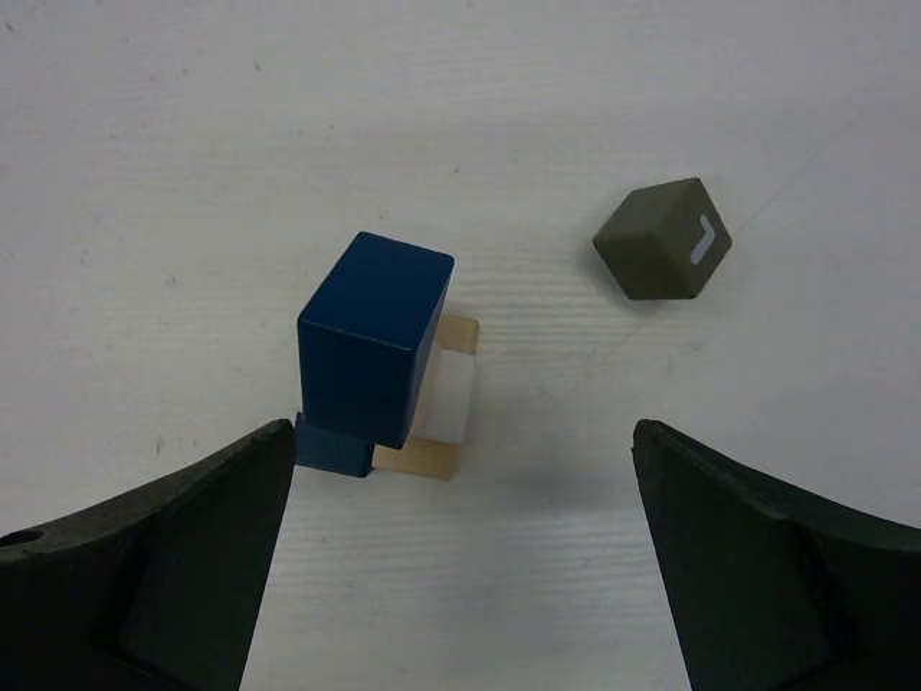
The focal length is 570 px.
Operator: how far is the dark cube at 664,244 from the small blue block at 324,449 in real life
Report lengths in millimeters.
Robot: 136
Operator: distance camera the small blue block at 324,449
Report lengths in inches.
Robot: 8.0
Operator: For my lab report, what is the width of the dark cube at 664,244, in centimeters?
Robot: 4.0
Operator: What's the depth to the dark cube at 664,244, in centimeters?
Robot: 18.1
